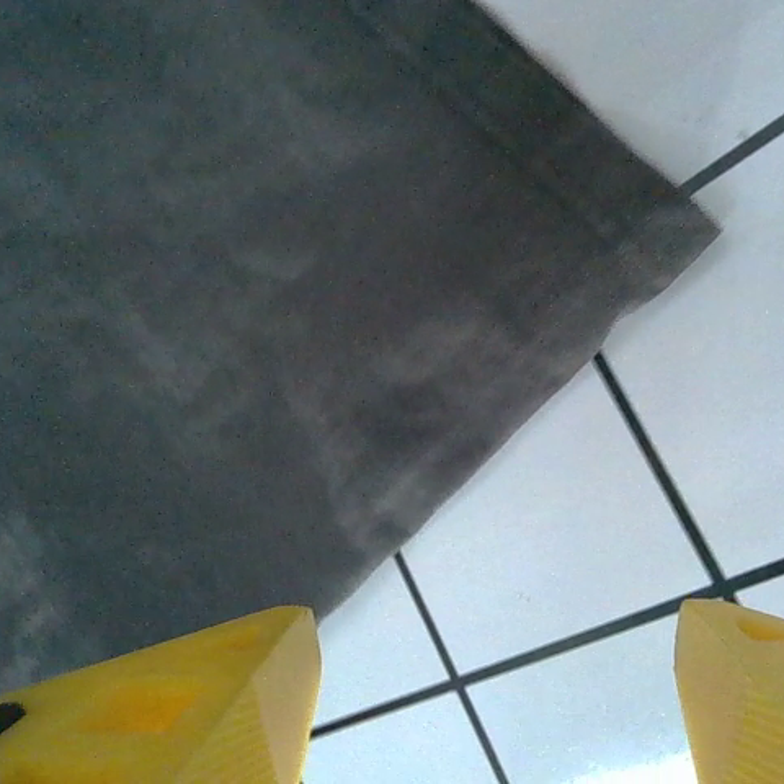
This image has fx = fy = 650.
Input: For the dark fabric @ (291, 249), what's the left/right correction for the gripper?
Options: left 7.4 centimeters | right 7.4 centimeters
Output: left 7.4 centimeters
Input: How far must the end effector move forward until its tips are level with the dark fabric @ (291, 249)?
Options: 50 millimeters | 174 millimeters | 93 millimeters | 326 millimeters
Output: 174 millimeters
